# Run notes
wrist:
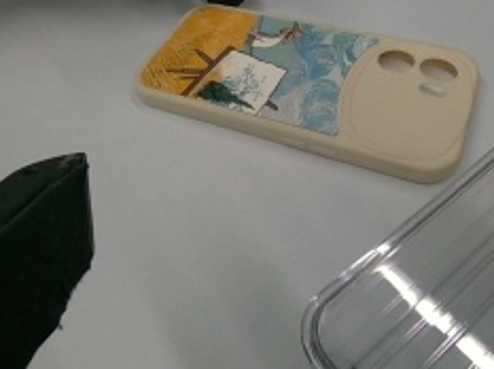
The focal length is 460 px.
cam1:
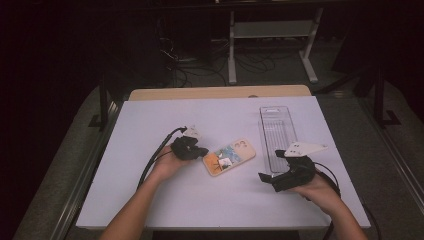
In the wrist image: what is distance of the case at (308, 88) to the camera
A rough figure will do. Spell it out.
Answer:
Two hundred twenty-eight millimetres.
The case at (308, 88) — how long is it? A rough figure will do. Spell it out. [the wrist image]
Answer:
One hundred sixty-five millimetres.
